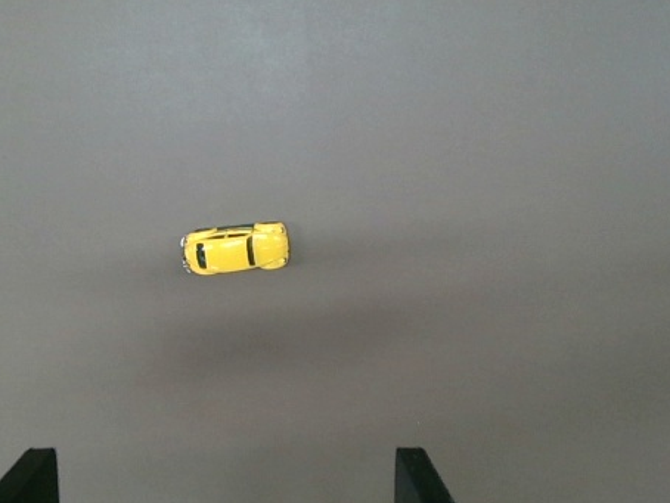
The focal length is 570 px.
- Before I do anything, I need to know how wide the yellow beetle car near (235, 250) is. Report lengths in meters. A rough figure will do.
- ~0.04 meters
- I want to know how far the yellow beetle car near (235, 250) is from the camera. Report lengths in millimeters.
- ~568 millimeters
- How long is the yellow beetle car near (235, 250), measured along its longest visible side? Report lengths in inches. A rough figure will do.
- ~4 inches
